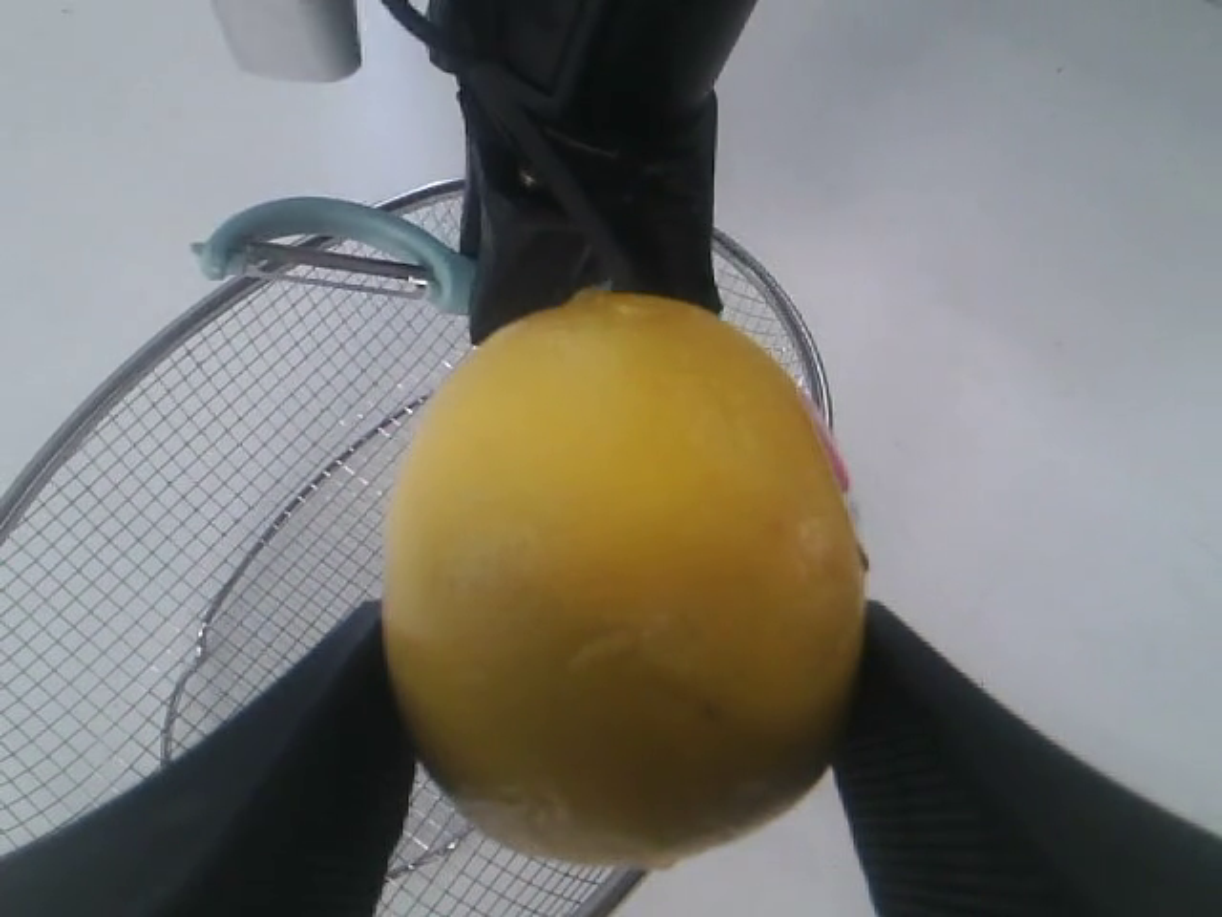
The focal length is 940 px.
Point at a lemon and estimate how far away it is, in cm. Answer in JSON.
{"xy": [621, 575], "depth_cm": 8.9}
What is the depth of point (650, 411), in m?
0.10
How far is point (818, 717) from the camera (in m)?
0.10
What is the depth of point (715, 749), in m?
0.09
